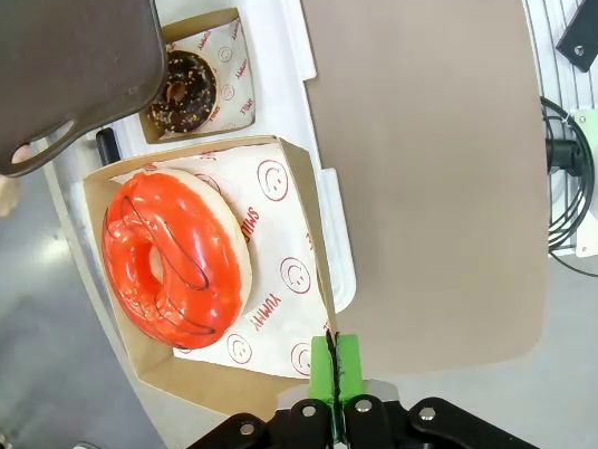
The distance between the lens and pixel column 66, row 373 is 207.1 centimetres.
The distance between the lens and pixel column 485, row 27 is 37.0 centimetres.
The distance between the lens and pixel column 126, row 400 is 200.8 centimetres.
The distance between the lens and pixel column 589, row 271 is 58.9 centimetres.
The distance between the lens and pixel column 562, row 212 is 52.7 centimetres.
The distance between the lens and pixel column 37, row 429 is 250.8 centimetres.
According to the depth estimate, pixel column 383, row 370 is 54.5 centimetres from the camera.
